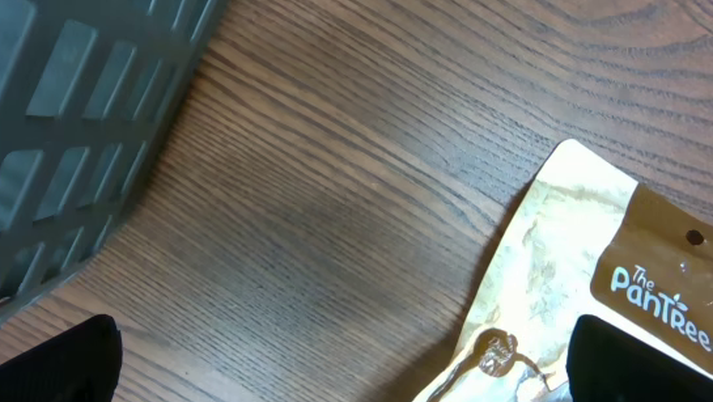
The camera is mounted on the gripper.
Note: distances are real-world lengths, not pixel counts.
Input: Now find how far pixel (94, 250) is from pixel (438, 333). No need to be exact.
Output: 0.19 m
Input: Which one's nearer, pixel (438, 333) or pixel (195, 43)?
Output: pixel (195, 43)
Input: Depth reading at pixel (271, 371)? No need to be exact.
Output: 0.24 m
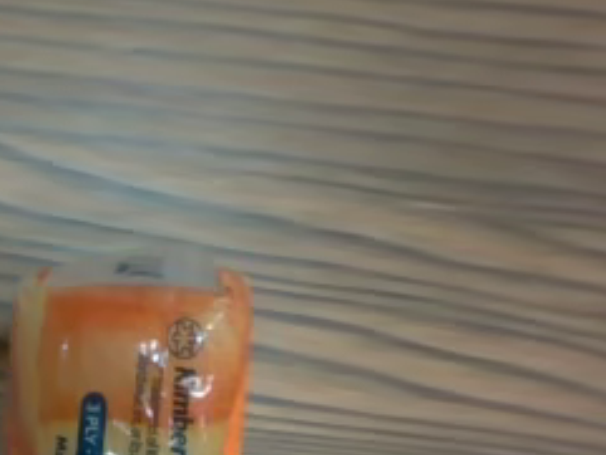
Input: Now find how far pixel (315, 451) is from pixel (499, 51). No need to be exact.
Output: 0.11 m
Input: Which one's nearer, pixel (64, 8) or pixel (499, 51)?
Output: pixel (64, 8)
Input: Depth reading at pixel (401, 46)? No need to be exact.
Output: 0.22 m
